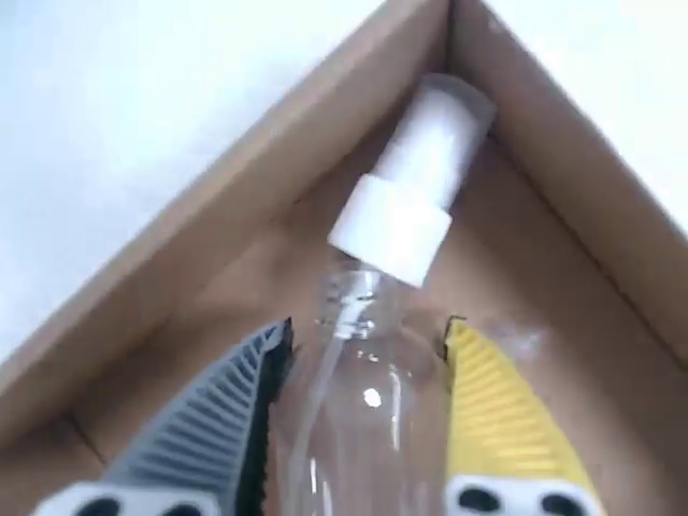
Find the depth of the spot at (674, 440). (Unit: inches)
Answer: Roughly 5.3 in
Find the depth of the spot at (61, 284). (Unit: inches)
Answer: Roughly 6.4 in
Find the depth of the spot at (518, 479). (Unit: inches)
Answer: Roughly 3.1 in
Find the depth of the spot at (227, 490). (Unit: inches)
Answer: Roughly 3.1 in
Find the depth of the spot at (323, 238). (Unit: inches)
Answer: Roughly 5.8 in
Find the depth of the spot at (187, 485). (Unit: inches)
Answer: Roughly 3.1 in
